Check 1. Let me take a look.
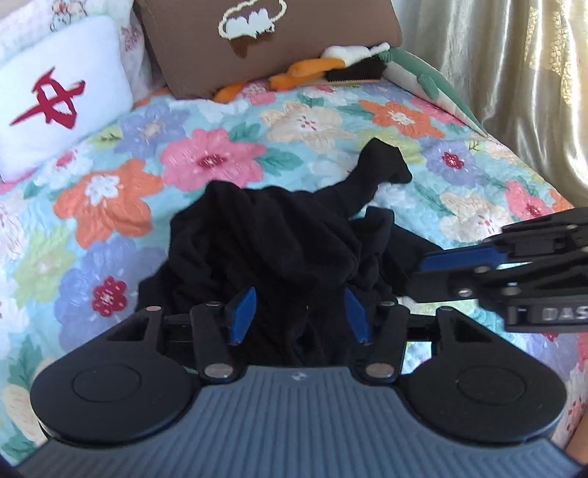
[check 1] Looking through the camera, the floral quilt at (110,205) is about 28.0cm away.
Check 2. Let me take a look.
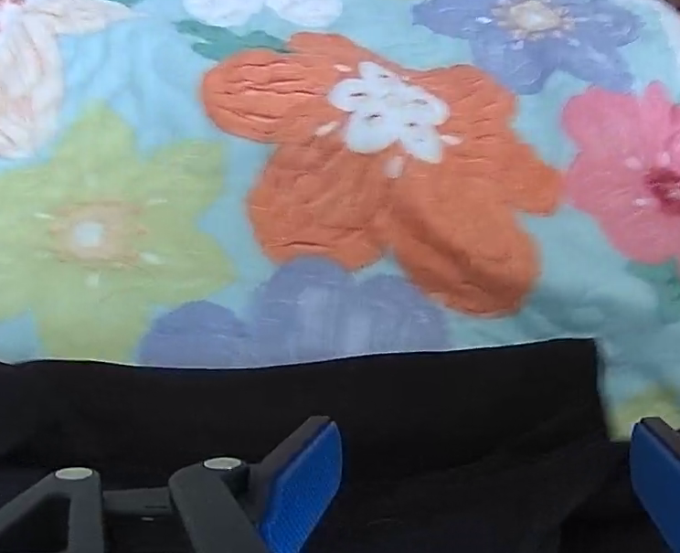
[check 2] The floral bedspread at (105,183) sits 28.2cm from the camera.
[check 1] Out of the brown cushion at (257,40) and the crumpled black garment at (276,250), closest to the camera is the crumpled black garment.
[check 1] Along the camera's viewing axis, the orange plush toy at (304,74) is 49.6cm out.
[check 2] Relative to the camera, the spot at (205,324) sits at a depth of 24.7cm.
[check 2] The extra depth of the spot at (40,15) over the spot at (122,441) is 11.0cm.
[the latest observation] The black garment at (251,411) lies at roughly 21.3cm from the camera.
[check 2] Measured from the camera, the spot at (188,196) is 28.3cm away.
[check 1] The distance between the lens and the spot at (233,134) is 42.9cm.
